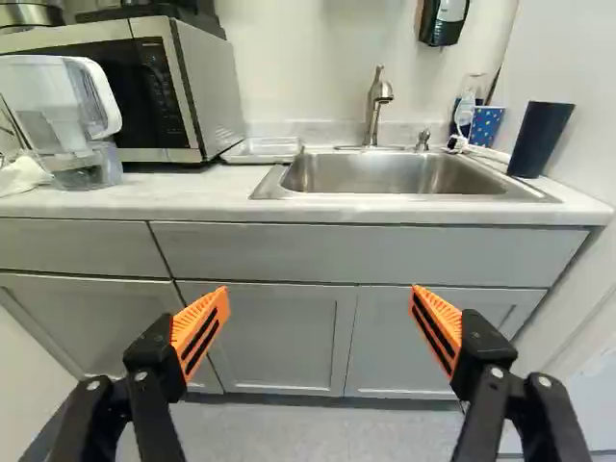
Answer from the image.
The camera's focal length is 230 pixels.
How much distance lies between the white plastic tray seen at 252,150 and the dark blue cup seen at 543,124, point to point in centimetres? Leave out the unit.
81

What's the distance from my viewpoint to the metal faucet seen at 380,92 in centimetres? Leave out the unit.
60

